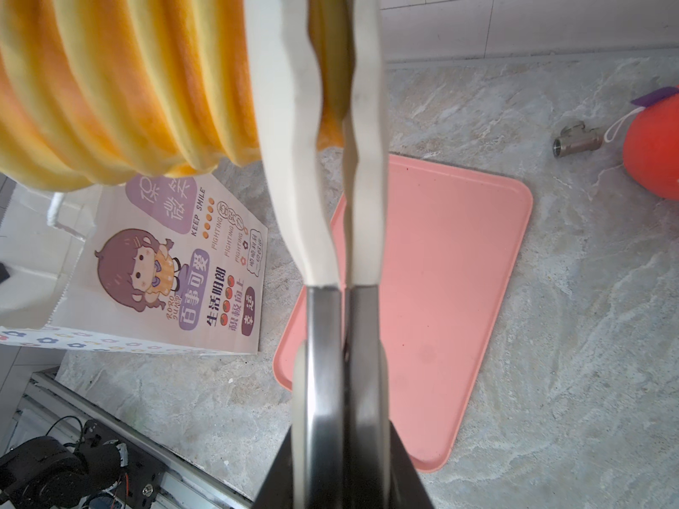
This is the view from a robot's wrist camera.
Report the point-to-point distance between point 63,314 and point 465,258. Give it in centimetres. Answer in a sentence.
The segment joining point 63,314 and point 465,258 has a length of 42.9 cm.
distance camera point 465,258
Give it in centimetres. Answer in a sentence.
From the lens, point 465,258 is about 39.7 cm away.
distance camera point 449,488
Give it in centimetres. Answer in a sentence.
Looking through the camera, point 449,488 is about 32.4 cm away.
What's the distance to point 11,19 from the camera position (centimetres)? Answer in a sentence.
From where the picture was taken, point 11,19 is about 7.4 cm away.
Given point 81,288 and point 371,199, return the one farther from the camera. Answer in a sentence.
Comparing how far point 81,288 and point 371,199 are from the camera, the farther is point 81,288.
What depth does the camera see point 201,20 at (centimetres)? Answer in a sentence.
The depth of point 201,20 is 7.2 cm.
